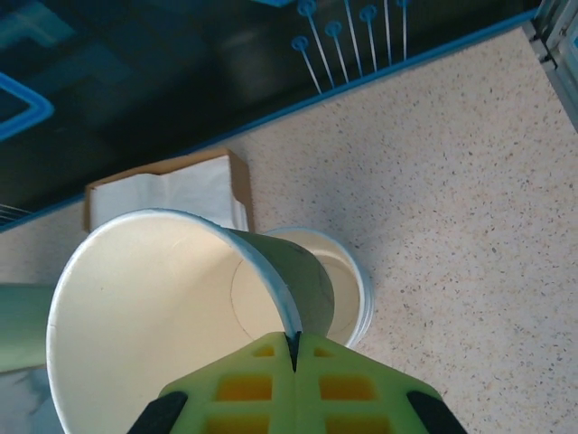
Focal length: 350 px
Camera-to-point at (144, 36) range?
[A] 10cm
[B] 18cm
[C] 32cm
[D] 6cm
[C] 32cm
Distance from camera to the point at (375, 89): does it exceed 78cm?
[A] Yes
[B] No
[B] No
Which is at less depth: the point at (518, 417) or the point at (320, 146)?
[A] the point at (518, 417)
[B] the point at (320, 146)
[A] the point at (518, 417)
